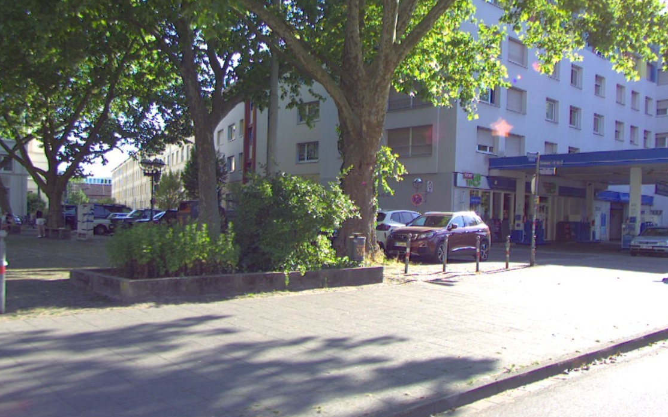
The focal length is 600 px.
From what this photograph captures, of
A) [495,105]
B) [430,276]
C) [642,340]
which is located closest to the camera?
[642,340]

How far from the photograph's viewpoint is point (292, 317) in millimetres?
7808

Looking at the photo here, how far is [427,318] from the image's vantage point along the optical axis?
8.32 m

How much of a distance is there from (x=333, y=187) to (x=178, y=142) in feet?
77.9

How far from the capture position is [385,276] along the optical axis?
504 inches

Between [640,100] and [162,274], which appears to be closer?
[162,274]

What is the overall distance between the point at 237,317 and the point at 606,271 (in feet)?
42.0

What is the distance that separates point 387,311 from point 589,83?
4165 cm

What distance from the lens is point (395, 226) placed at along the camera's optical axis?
1926 cm

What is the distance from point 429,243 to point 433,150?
16332 mm

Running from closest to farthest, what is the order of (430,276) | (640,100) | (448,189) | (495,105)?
(430,276) < (448,189) < (495,105) < (640,100)

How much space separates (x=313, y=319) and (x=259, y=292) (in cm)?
229

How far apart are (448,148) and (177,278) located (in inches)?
1038

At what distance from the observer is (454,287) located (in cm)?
1164

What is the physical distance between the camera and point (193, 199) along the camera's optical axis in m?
23.5

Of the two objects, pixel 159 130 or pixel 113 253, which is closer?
pixel 113 253

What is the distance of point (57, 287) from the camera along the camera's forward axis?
9.03 metres

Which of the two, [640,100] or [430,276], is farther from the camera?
[640,100]

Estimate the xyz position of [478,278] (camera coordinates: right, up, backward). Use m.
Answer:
(3.18, -1.50, -13.48)

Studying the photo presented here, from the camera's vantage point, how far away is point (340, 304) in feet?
29.8

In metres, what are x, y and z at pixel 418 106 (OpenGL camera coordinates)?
(4.77, 5.62, -34.75)

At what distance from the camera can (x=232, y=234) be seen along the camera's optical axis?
11247 mm

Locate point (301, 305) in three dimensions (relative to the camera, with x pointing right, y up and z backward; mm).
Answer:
(-491, -1385, -8797)
